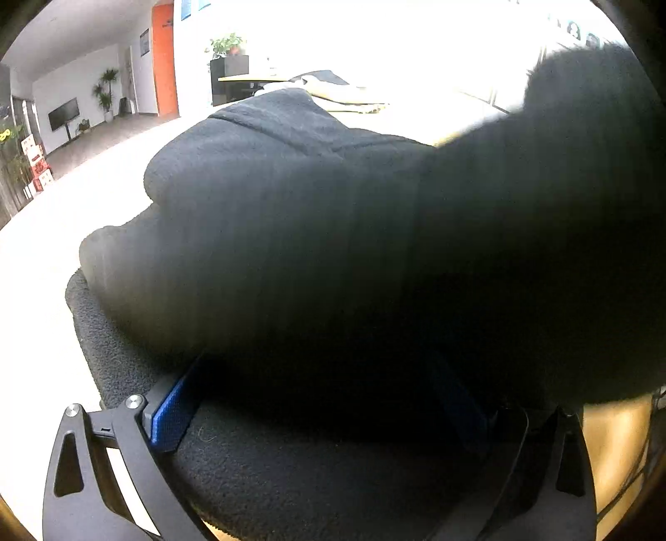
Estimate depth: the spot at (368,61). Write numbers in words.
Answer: one hundred thirty-nine centimetres
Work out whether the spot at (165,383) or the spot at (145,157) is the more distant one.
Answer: the spot at (145,157)
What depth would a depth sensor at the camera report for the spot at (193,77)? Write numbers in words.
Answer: two hundred fifty-four centimetres
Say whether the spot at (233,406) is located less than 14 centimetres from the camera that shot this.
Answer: yes
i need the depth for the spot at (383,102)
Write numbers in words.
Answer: sixty centimetres
